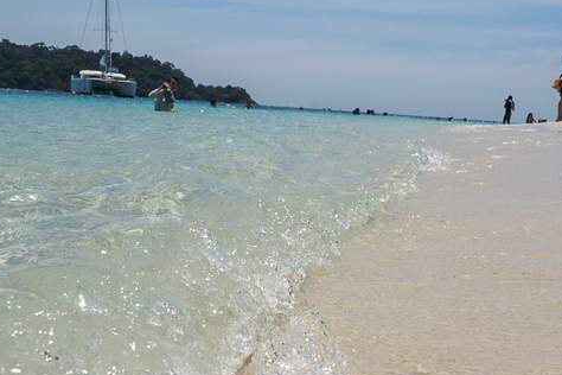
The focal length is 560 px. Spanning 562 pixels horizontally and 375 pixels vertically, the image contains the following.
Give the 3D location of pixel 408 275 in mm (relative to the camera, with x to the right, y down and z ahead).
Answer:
(605, 419, 2578)

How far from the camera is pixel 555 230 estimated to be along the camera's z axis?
9.99 feet

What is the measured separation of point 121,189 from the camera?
4441 millimetres

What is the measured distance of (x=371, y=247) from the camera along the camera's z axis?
10.5ft

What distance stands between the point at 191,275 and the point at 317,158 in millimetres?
5710

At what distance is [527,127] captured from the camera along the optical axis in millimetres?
15685

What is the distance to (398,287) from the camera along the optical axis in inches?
95.7

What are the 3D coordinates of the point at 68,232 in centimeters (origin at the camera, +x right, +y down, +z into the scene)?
(-104, 23, 287)

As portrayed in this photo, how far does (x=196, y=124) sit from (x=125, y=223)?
42.9 feet

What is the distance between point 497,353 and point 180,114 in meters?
23.2

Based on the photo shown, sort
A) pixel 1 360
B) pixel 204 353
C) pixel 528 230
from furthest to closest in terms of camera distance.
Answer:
1. pixel 528 230
2. pixel 204 353
3. pixel 1 360

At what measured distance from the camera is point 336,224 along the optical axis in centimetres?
370

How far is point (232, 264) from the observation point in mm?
2463

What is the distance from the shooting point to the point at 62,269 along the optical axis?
81.4 inches

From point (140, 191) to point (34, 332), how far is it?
109 inches

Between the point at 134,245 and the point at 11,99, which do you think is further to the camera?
the point at 11,99

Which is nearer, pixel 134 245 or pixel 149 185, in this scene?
pixel 134 245

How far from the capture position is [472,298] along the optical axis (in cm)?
218

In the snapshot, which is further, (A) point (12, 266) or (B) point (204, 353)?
(A) point (12, 266)

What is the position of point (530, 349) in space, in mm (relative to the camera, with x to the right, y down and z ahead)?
(798, 517, 1680)

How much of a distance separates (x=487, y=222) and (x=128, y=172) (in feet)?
11.2

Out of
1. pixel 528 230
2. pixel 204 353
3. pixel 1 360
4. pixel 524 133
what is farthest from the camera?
pixel 524 133

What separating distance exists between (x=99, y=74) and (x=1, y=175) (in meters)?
65.1
